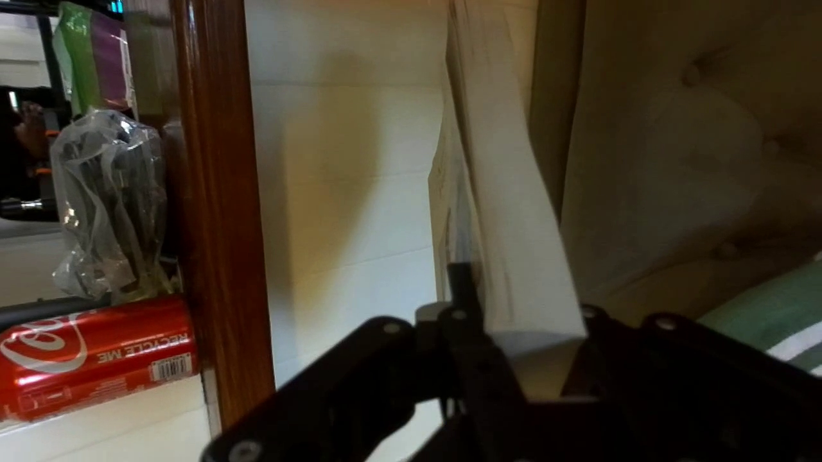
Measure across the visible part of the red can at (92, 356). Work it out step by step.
Physical size ≈ 6.1 cm
Edges: (84, 312), (101, 401)
Size in pixels = √((101 − 84)² + (401 − 312)²) = 91 px
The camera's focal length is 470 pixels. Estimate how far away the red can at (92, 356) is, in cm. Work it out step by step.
Distance = focal length × physical size / size in pixels = 470 × 6.1 / 91 = 31.5 cm
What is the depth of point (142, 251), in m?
0.355
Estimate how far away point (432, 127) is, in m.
0.486
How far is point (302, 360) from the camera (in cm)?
46.2
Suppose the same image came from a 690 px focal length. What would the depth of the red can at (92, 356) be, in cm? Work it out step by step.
Distance = focal length × physical size / size in pixels = 690 × 6.1 / 91 = 46.3 cm
